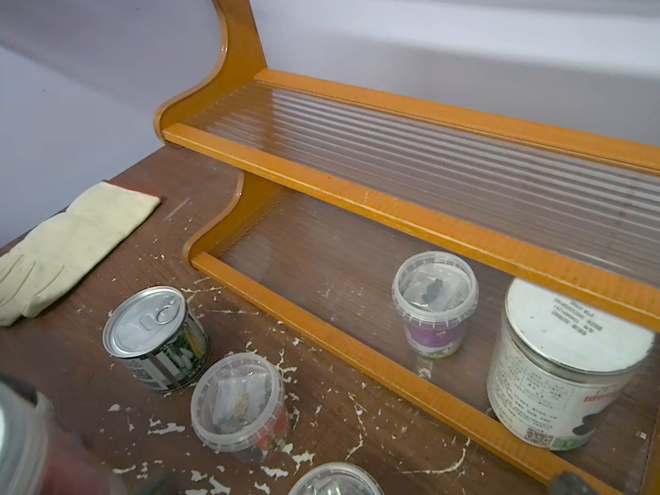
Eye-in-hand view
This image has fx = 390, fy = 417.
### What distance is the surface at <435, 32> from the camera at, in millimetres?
around 560 millimetres

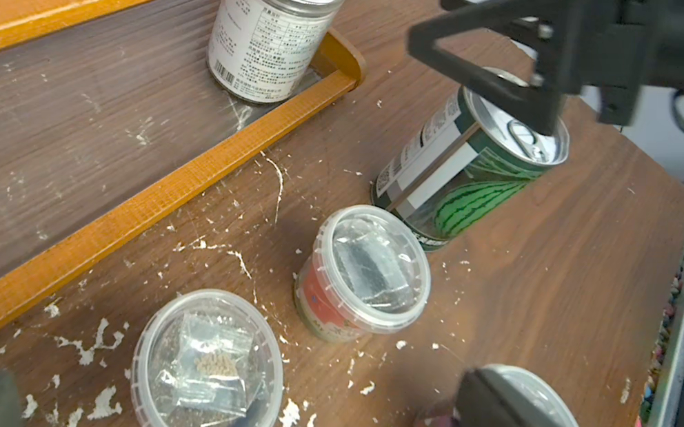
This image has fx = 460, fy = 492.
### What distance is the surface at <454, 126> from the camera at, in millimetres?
around 320 millimetres

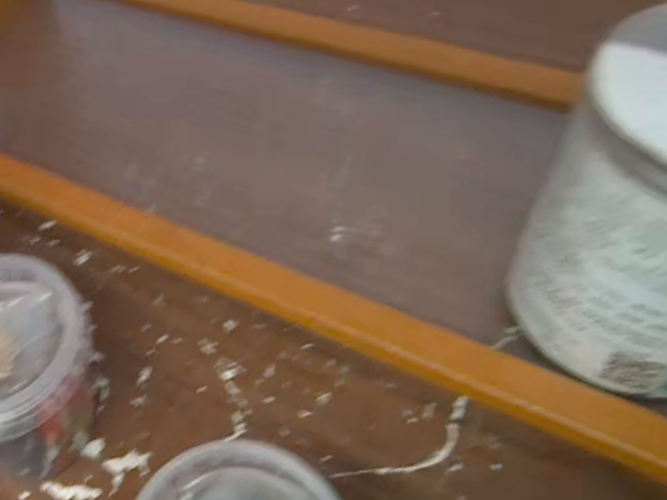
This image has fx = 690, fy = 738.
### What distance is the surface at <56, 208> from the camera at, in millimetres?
around 324 millimetres

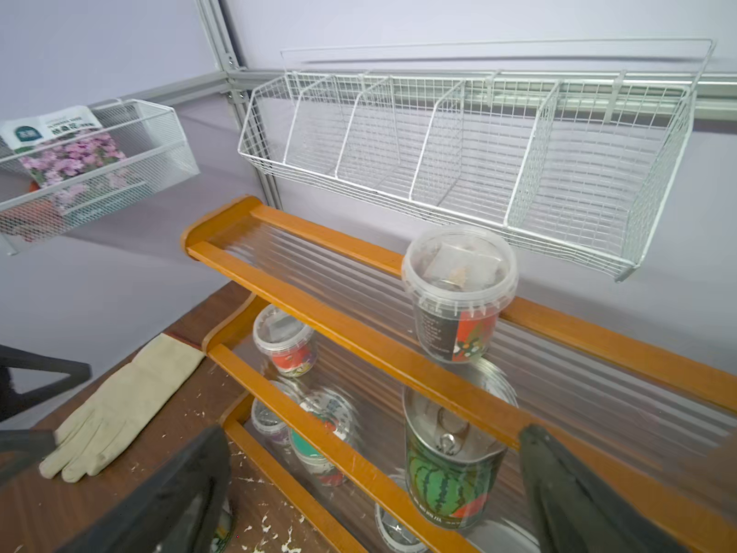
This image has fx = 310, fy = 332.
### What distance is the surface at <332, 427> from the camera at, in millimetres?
around 335 millimetres

